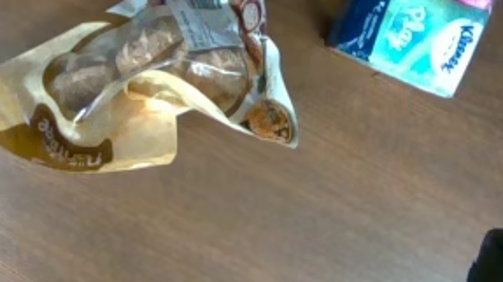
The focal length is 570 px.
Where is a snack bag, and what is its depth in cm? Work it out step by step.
Location: (77, 105)
Opposite edges: (30, 159), (268, 39)
Apparent span = √((268 − 30)² + (159 − 39)²) = 267 px
Real span ≈ 16.3 cm
Distance from the camera = focal length × real span / apparent span = 570 × 16.3 / 267 = 34.8 cm
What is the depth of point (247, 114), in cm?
33.5
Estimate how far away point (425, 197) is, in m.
0.39
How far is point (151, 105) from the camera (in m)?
0.37
